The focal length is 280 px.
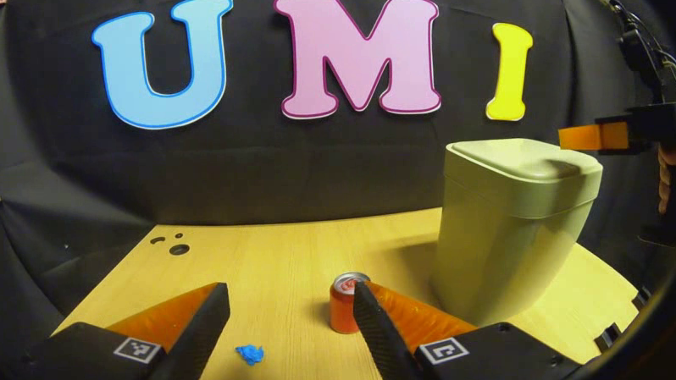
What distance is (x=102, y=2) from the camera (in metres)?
0.28

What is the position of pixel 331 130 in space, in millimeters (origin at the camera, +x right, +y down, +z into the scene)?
(-12, -144, 571)

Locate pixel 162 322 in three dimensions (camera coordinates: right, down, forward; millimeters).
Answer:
(-73, 71, 89)

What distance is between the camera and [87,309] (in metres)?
0.30

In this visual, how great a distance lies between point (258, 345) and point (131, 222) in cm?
55.2

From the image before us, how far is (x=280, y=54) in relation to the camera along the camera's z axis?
1.544ft

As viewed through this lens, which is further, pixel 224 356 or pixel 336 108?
pixel 336 108

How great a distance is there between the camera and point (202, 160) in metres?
0.55

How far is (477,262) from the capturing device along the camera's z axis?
0.31 m

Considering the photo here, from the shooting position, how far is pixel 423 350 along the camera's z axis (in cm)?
7.9

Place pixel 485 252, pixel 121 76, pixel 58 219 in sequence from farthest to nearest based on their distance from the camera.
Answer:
pixel 58 219 → pixel 121 76 → pixel 485 252

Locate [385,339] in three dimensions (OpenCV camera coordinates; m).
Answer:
(0.024, 0.073, 0.100)

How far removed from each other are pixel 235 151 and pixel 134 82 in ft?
0.96

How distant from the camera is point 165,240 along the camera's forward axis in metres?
0.60

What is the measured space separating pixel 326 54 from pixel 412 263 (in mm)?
521

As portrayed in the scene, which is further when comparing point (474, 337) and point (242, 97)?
point (242, 97)

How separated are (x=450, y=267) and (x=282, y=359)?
0.967 ft

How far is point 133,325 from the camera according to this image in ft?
0.26

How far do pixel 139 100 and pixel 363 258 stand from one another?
0.62 m

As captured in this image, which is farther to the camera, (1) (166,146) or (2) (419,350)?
(1) (166,146)

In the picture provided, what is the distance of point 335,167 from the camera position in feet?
2.04

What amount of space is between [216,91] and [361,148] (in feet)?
1.13

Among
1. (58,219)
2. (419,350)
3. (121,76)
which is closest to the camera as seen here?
(419,350)
